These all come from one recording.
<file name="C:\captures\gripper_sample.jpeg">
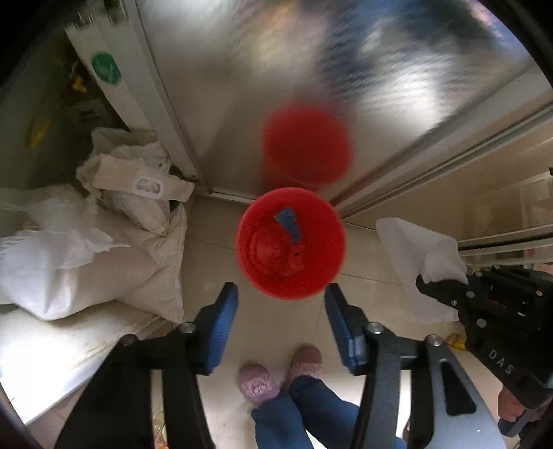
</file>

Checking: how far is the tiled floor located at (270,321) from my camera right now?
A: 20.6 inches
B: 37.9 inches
A
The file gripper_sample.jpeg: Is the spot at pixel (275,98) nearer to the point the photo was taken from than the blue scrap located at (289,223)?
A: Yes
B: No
A
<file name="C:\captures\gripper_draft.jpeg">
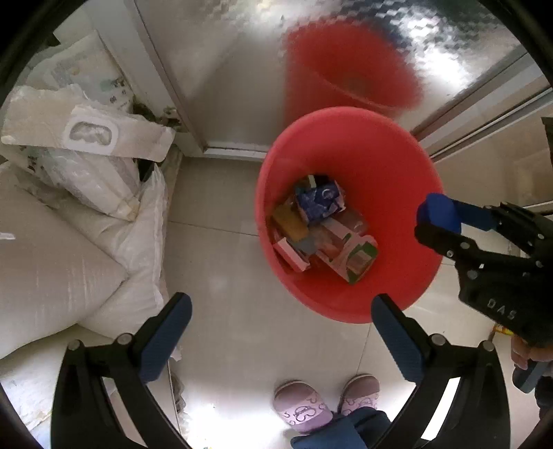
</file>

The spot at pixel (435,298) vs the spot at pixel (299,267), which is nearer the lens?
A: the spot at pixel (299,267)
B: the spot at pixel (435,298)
A
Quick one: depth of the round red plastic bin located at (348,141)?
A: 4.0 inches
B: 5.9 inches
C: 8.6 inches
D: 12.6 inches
C
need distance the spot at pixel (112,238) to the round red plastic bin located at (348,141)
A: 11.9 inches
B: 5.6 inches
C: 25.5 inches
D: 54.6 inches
A
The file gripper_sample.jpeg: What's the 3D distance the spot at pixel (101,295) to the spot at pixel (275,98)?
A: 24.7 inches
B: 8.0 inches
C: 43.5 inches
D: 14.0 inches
D
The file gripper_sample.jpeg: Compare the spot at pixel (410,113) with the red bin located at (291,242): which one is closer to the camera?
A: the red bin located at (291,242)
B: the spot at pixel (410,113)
B
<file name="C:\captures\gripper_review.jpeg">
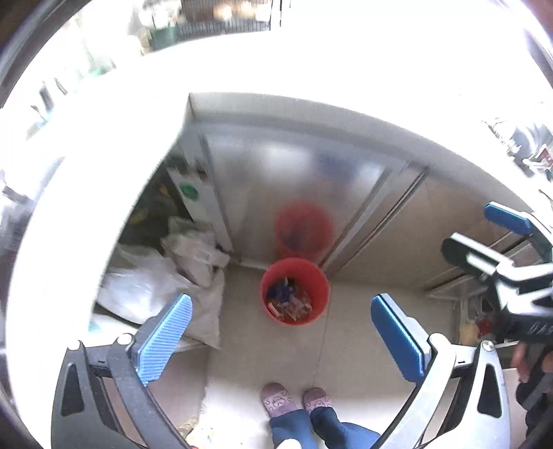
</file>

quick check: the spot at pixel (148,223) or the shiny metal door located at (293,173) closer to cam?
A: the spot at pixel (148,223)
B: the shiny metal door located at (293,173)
B
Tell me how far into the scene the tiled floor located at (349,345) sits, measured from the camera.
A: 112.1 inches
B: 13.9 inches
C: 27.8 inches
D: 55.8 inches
C
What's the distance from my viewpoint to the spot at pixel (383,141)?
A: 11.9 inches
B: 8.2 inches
B
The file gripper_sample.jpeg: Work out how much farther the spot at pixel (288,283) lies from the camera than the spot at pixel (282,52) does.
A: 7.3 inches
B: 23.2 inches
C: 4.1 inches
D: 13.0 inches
D
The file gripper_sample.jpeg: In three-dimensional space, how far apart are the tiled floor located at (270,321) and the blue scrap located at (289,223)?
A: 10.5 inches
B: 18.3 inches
A
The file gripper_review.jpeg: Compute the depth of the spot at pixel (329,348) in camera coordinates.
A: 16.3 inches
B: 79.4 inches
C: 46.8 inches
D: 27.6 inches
D
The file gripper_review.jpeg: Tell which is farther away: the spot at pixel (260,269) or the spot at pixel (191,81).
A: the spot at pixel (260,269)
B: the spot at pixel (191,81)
A
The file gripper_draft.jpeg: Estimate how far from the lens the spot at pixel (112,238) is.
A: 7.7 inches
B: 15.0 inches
A
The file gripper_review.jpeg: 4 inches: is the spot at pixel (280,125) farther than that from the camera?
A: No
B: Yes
B
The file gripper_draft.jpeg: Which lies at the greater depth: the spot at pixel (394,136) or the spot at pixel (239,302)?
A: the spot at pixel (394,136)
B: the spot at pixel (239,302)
B
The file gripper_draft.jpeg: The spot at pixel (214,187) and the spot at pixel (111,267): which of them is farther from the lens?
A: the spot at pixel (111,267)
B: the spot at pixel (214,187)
B
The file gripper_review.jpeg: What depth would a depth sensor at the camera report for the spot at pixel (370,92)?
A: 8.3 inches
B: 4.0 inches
A
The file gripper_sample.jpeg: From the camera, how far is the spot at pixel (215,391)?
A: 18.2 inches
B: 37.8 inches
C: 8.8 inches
A
